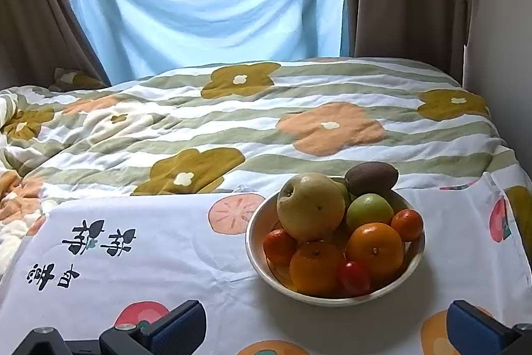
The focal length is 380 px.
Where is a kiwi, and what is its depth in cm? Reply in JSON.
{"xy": [371, 177], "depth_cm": 45.1}
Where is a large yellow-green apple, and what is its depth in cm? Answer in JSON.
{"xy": [311, 206], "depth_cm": 37.8}
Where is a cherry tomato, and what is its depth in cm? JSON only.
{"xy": [355, 277], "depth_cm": 36.2}
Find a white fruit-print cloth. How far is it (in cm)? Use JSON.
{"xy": [157, 268], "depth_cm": 43.3}
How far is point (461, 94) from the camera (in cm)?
113.3
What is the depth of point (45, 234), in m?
0.476
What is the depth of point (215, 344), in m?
0.359
